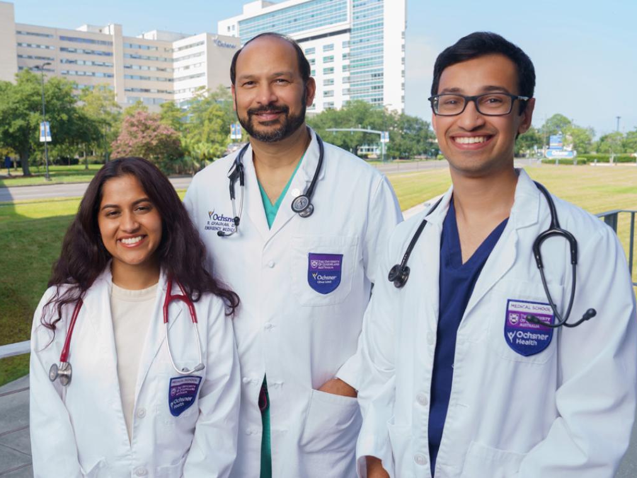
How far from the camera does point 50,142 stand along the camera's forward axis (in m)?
33.7

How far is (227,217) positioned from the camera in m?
2.09

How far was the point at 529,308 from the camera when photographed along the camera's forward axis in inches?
52.4

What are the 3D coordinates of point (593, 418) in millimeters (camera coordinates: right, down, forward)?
(627, 408, 1275)

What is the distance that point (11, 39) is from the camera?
7242cm

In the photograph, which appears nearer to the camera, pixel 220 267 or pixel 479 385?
pixel 479 385

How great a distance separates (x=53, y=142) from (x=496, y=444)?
1458 inches

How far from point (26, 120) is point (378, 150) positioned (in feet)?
177

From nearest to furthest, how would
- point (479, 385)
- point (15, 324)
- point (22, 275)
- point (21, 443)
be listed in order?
point (479, 385)
point (21, 443)
point (15, 324)
point (22, 275)

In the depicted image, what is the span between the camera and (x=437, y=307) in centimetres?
147

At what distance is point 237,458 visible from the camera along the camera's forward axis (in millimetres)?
1970

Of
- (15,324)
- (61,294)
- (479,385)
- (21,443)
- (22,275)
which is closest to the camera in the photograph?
(479,385)

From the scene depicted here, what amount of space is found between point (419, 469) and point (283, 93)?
4.43 feet

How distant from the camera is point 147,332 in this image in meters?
1.76

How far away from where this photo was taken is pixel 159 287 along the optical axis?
1836mm

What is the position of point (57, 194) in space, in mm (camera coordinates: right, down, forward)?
(-9476, -1614, 20217)

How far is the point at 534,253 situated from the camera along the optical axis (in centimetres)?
134

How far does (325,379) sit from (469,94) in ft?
3.68

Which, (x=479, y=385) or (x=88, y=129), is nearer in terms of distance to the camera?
(x=479, y=385)

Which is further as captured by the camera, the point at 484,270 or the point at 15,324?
the point at 15,324

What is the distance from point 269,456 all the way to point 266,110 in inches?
49.7

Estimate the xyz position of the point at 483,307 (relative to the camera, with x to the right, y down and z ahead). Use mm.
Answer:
(408, 169, 1381)

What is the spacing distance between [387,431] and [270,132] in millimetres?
1114
